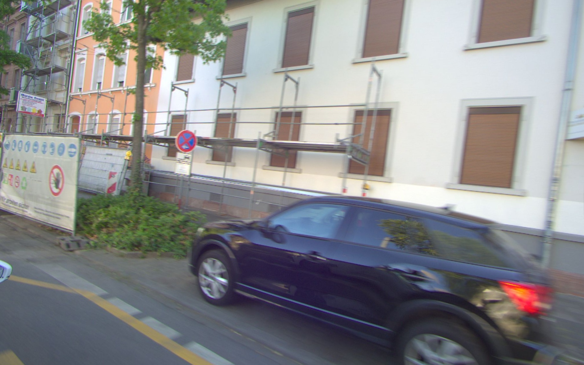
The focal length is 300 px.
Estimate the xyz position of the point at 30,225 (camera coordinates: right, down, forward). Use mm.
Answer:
(-5945, 752, 6802)

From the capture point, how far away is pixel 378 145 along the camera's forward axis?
323 inches

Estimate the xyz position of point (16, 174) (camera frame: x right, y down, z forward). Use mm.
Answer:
(-6326, -350, 6865)

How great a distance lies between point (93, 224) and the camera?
20.0 feet

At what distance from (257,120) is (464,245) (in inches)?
352

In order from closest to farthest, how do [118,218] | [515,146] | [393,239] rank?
[393,239], [118,218], [515,146]

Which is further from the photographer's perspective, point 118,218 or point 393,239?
point 118,218

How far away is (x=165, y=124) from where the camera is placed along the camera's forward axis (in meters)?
13.3

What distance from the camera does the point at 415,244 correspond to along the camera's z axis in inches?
102

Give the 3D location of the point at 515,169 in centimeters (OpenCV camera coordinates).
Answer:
(486, -43, 656)

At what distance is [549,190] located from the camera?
6.24 metres

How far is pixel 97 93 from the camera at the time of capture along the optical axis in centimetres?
1429

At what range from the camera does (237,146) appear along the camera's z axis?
10353 mm

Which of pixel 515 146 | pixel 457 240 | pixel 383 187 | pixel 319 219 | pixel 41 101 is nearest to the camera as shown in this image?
pixel 457 240

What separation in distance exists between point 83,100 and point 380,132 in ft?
58.3

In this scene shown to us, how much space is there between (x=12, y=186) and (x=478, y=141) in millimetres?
10874

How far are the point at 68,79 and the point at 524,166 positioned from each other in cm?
2325

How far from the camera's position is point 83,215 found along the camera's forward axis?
20.6 ft

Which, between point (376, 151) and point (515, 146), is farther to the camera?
point (376, 151)

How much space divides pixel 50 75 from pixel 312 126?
17.6 meters

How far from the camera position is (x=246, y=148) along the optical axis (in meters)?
10.6

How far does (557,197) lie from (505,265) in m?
5.38

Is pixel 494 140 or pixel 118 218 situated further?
pixel 494 140
